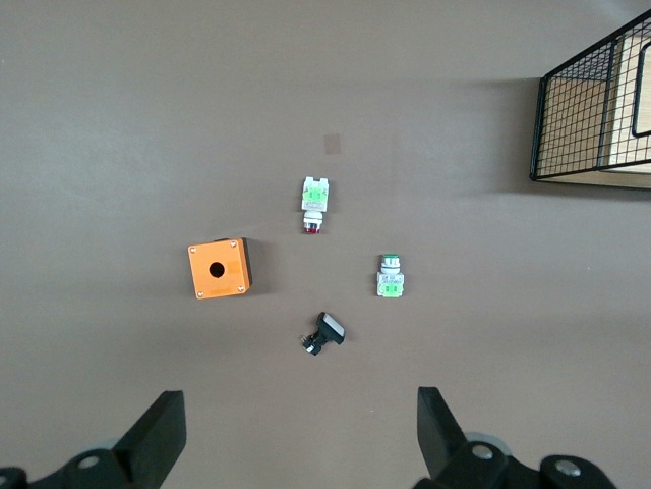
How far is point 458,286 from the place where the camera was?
627mm

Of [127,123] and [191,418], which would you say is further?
[191,418]

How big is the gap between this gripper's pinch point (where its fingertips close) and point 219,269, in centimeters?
42.0

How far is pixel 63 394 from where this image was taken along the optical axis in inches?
24.75

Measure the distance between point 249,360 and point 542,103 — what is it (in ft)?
1.982

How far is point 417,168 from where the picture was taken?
1.994ft

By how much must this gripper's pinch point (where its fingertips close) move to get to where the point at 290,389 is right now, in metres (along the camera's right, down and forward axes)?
(-0.052, 0.165, 0.472)

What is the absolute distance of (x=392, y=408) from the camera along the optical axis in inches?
25.34

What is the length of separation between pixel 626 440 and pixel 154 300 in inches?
31.99

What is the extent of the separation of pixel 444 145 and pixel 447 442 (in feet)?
1.821

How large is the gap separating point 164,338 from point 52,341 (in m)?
0.177

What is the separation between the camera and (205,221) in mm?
607

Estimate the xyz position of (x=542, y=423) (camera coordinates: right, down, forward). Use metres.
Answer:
(0.357, 0.291, 0.652)

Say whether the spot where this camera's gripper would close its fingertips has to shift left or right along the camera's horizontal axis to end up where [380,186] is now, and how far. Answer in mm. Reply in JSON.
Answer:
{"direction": "right", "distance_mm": 91}

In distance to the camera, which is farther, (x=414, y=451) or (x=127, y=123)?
(x=414, y=451)

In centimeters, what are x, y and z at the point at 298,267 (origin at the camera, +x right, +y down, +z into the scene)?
(-4.7, 2.9, 61.8)

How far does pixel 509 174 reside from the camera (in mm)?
612

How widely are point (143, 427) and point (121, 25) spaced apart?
2.118 ft

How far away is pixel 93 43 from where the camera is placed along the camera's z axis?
57.8 centimetres

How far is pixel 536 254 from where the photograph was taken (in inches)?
24.59

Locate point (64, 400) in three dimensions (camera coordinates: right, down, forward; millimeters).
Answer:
(-426, 245, 630)

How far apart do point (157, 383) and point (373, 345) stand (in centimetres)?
35.4

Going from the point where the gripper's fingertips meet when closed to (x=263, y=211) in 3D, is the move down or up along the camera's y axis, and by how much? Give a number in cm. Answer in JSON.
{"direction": "up", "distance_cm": 12.0}

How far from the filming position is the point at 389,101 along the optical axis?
0.597 metres

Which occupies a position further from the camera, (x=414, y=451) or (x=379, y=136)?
(x=414, y=451)
